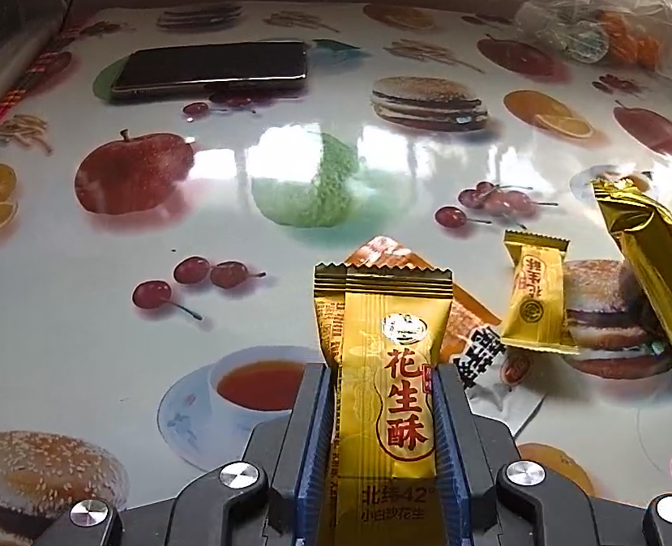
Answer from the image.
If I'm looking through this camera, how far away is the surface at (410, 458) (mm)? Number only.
104
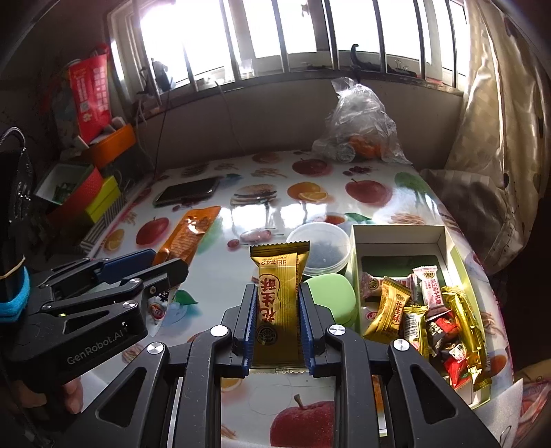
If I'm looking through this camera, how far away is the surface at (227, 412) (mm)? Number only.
153
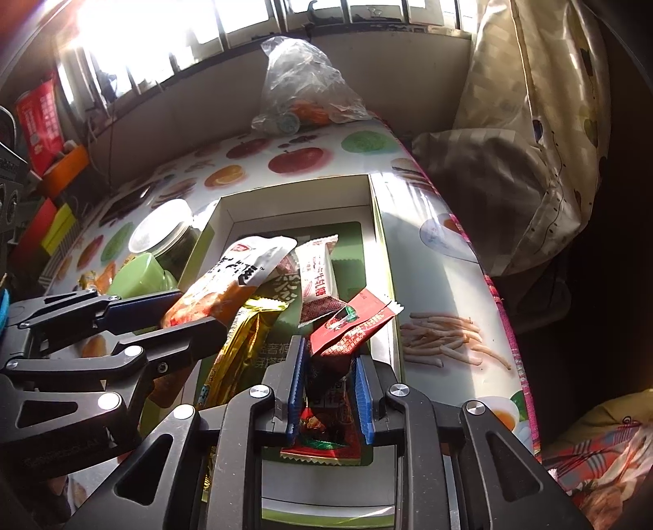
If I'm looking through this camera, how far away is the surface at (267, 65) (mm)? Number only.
400
